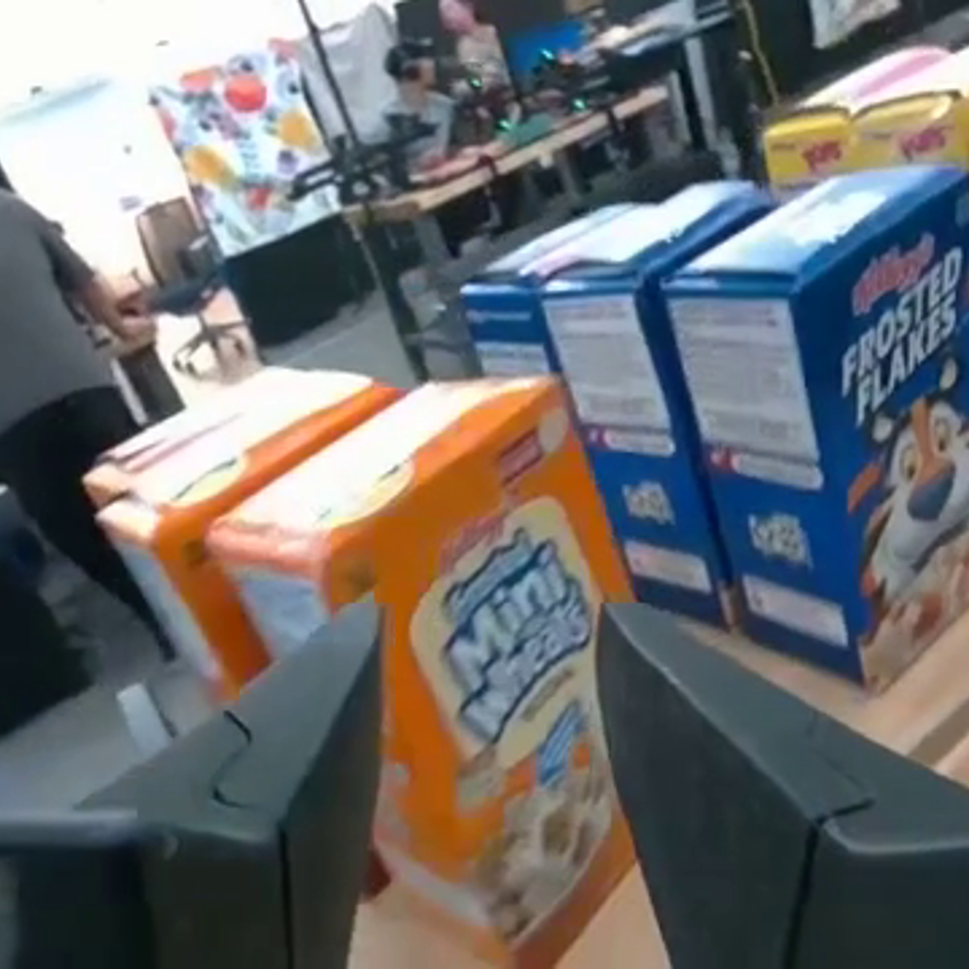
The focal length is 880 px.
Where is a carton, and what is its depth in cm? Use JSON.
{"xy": [808, 135], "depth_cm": 33.3}
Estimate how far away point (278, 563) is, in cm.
16.6
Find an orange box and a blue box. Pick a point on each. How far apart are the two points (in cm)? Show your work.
Orange box: at (187, 475), depth ≈ 21.3 cm
Blue box: at (833, 332), depth ≈ 19.8 cm
Gap in the image plane ≈ 15.4 cm
Depth gap = 21.3 - 19.8 = 1.5 cm
Distance = √(gap in the image plane² + depth gap²) = √(15.4² + 1.5²) = 15.5 cm
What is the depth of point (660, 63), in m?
3.830
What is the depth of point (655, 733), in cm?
8.5
